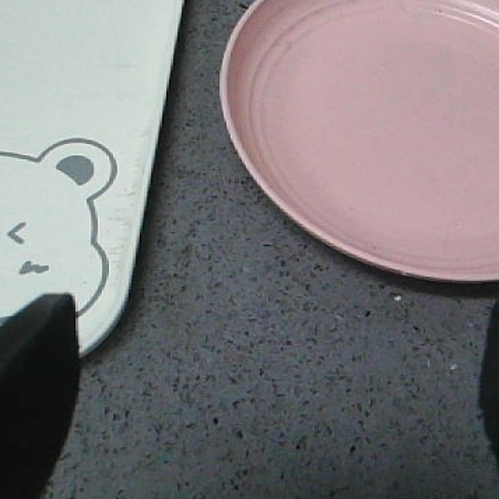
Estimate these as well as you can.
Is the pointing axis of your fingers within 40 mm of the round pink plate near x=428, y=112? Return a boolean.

false

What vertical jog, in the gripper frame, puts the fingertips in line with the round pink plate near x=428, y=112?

down by 0.025 m

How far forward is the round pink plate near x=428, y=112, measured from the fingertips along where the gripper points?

0.233 m

